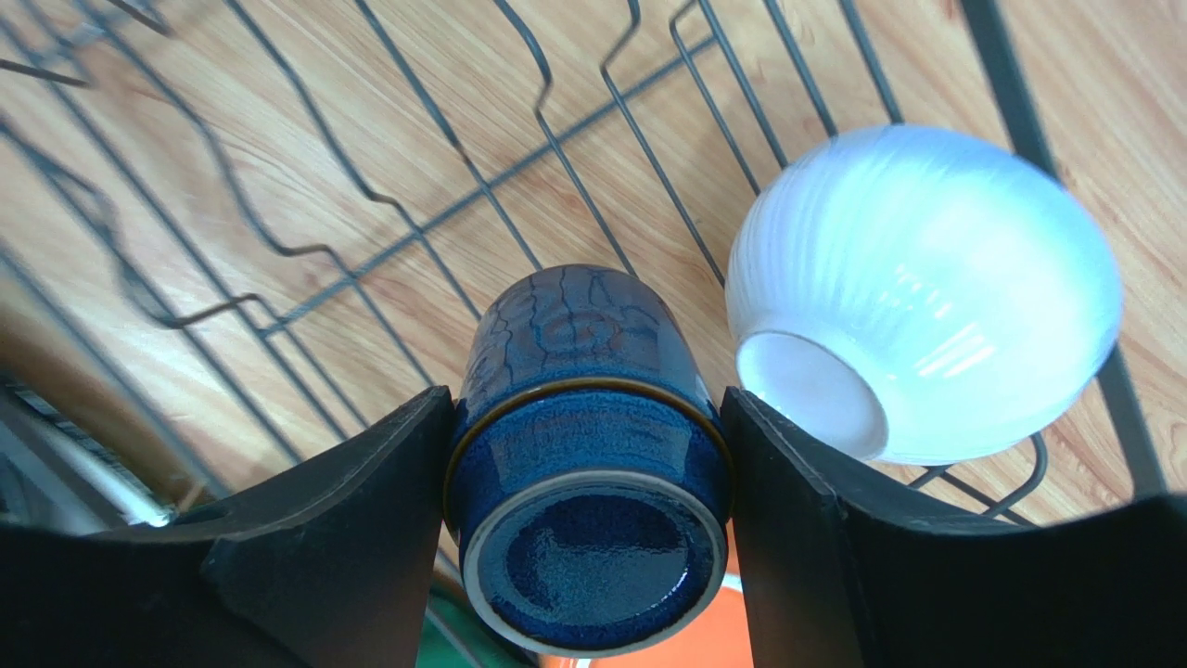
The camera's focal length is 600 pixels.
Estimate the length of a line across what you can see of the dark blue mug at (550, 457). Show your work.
Real size ≈ 5.5 cm
Edge pixels: (453, 448), (732, 476)
Size in the image = √((732 - 453)² + (476 - 448)²) = 280 px
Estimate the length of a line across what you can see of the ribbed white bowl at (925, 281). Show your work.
Real size ≈ 10.8 cm
Edge pixels: (761, 193), (1074, 402)
Size in the image = √((1074 - 761)² + (402 - 193)²) = 376 px
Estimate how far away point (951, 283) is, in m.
0.153
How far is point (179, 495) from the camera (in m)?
0.251
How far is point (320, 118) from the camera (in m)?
0.229
